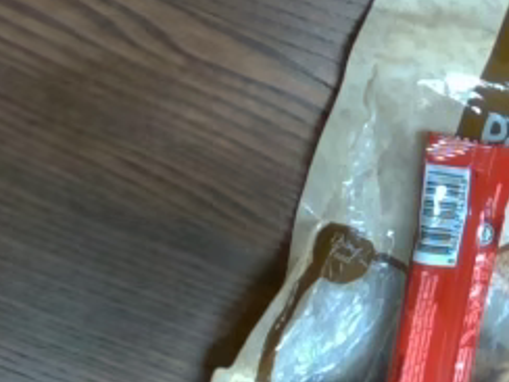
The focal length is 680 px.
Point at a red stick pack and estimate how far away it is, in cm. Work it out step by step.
Pixel: (468, 182)
Opposite edges: (394, 349), (470, 362)
Span in the image = √((470 - 394)² + (362 - 349)²) = 77 px
Physical span ≈ 2.7 cm
Depth = focal length · physical span / span in the image = 680 · 2.7 / 77 = 23.8 cm
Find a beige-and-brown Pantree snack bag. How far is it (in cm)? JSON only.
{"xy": [474, 67], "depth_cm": 23.0}
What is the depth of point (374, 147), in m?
0.234
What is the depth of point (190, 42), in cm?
23.3
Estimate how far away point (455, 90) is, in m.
0.229
